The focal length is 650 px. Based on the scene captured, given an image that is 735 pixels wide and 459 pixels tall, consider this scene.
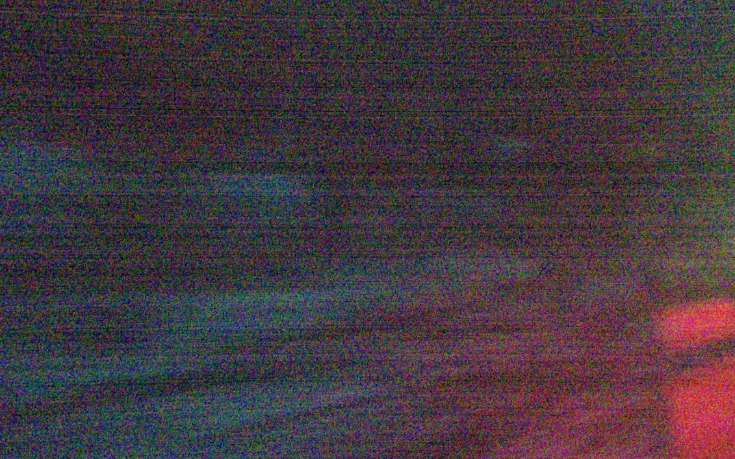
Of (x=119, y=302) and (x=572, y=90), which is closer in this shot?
(x=119, y=302)

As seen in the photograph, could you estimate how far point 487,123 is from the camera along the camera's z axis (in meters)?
8.97

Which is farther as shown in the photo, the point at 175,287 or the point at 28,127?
the point at 28,127

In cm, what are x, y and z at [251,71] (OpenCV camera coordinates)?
(-84, -112, 479)

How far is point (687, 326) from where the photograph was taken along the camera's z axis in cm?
556

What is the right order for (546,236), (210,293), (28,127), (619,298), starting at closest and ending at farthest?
(210,293) → (28,127) → (619,298) → (546,236)

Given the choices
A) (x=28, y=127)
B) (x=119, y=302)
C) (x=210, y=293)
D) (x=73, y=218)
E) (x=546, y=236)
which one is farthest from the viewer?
(x=546, y=236)

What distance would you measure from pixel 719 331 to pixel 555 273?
1844 mm

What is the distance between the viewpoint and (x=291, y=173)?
21.4ft

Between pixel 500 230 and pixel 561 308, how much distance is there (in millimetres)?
1347

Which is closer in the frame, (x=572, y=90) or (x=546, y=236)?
(x=546, y=236)

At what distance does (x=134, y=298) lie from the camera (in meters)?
3.43

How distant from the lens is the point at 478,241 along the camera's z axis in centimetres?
627

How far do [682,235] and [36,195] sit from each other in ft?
22.1

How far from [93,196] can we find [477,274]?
9.23 feet

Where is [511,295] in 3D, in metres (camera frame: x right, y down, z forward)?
(1.08, 0.48, 4.76)

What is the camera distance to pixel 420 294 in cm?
413

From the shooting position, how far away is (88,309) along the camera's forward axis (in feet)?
10.2

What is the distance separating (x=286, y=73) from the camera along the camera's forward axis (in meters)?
5.30

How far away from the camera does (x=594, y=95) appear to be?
741 centimetres

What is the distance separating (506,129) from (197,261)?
5.43 m

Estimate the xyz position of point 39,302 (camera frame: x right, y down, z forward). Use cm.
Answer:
(-154, 33, 316)

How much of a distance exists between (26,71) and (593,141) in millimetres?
5897
